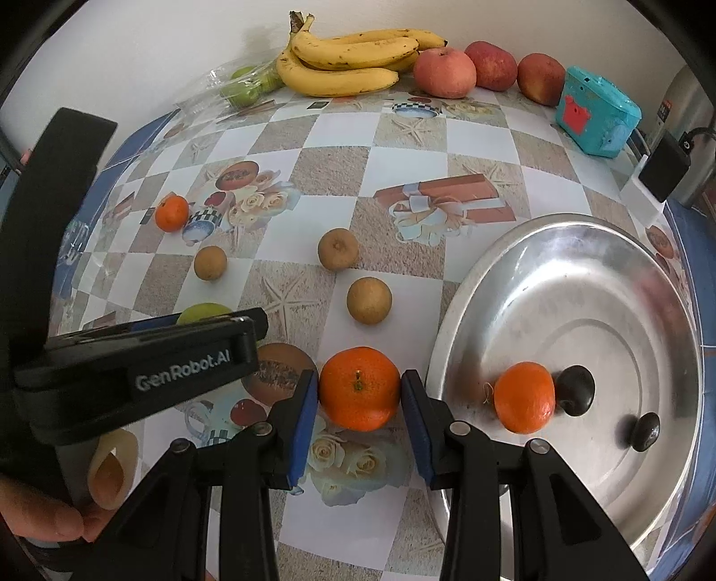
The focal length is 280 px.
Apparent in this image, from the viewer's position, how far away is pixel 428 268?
16.8 centimetres

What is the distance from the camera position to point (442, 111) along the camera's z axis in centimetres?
22.4

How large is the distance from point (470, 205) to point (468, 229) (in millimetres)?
22

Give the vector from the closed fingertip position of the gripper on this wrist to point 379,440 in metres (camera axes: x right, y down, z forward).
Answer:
(0.011, 0.036, 0.008)

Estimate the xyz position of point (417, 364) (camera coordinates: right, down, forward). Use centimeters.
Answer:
(3.4, 3.2, 15.0)

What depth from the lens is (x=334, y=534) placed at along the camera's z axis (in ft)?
0.393

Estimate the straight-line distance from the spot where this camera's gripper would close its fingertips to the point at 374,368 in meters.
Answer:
0.017

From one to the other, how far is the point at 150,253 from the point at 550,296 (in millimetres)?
355

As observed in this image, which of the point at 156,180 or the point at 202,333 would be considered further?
the point at 156,180

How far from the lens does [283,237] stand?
0.196m

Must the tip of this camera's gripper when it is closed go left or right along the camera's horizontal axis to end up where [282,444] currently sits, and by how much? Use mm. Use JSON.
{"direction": "left", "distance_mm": 23}

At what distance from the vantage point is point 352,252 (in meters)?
0.163

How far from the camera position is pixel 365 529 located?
0.119 meters

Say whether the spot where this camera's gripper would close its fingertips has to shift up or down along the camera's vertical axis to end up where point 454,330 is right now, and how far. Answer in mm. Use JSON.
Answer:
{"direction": "up", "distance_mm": 26}

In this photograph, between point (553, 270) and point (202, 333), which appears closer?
point (202, 333)

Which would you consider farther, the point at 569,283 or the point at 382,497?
the point at 569,283

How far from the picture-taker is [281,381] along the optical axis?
15.8cm

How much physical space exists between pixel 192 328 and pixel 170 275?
0.178 m

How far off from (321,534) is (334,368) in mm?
108

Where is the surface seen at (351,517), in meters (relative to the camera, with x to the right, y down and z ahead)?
(-0.003, 0.120, 0.123)

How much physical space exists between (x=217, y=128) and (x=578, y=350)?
0.459 meters

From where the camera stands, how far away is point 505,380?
0.117 meters

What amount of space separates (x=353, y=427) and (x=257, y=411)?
2.71 inches

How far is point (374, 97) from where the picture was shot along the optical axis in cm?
25.2

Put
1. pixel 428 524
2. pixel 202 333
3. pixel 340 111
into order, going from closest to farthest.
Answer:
pixel 202 333
pixel 428 524
pixel 340 111

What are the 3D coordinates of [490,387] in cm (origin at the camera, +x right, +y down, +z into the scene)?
(7.5, 4.5, 13.6)

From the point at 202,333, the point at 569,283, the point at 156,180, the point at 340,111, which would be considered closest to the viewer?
the point at 202,333
